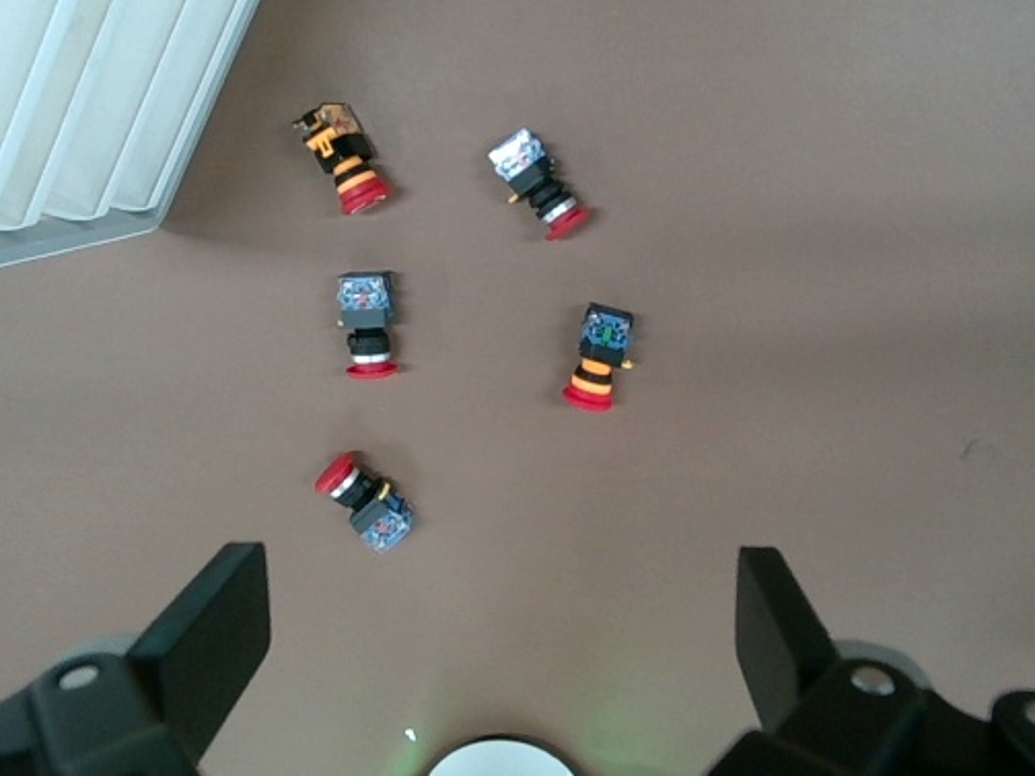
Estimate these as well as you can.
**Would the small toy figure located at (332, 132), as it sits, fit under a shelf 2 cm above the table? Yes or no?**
No

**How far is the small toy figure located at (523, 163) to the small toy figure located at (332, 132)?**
13.5 cm

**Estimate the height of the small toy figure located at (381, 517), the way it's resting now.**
3.0 cm

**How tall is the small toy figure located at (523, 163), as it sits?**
2.8 cm

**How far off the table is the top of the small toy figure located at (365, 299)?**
3.0 cm

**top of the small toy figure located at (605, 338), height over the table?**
3.2 cm

